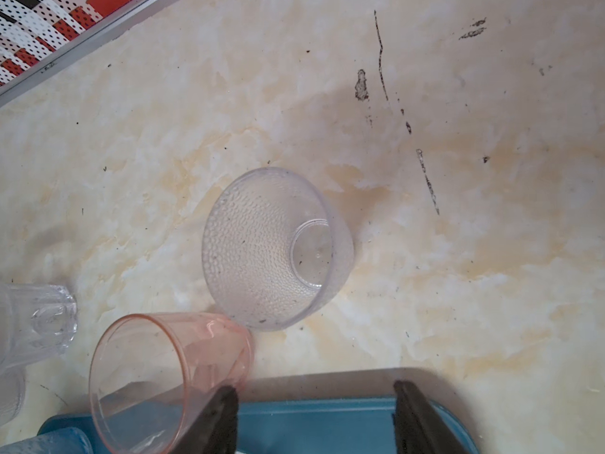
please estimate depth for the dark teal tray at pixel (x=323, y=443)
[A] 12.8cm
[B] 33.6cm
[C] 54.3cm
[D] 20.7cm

[D]

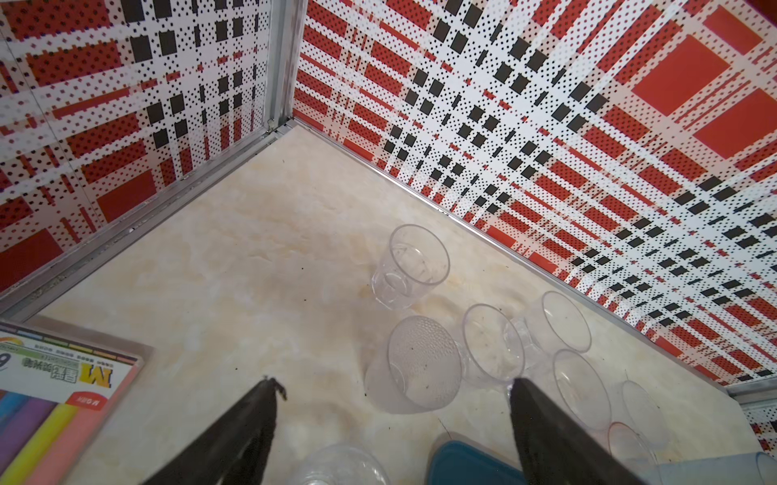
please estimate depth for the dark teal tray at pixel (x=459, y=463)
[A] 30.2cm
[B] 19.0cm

[A]

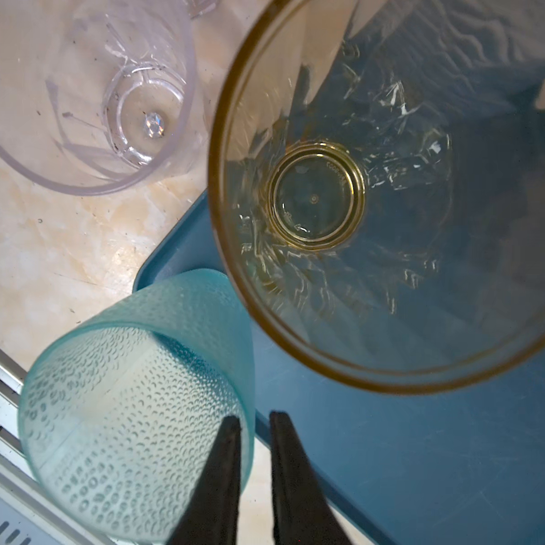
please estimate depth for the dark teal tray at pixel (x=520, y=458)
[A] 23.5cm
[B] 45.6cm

[A]

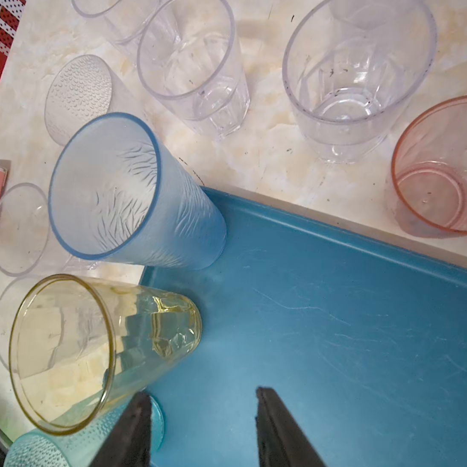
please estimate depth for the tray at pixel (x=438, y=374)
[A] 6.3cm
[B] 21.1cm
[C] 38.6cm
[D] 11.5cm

[B]

